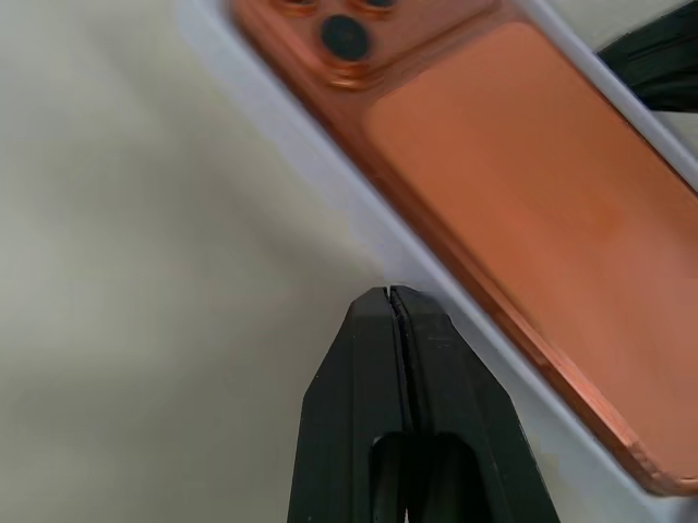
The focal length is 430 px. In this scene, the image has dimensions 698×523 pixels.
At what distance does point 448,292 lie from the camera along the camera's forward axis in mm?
90

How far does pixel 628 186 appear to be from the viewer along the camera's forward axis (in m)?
0.105

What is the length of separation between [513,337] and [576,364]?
1.3 centimetres

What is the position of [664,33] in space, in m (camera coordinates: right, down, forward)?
(0.096, -0.071, 0.129)

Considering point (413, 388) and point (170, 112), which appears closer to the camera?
point (413, 388)

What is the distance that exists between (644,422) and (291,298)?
7.7 centimetres

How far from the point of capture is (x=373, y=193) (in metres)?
0.090

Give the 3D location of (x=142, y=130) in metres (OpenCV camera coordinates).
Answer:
(-0.047, -0.030, 0.096)

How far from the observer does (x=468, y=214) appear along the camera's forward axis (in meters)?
0.089

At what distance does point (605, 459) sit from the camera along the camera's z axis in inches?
3.38

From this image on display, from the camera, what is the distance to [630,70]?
0.435 feet

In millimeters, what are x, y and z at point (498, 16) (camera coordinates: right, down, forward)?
(39, -64, 110)

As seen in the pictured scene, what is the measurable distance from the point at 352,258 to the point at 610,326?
2.24 inches

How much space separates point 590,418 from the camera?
85 mm

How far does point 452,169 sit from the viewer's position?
9.1 cm

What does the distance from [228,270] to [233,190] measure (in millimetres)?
19

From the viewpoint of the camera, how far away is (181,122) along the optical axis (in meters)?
0.099

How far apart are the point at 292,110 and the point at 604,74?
8.6 cm

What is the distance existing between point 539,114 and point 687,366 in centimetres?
6.5
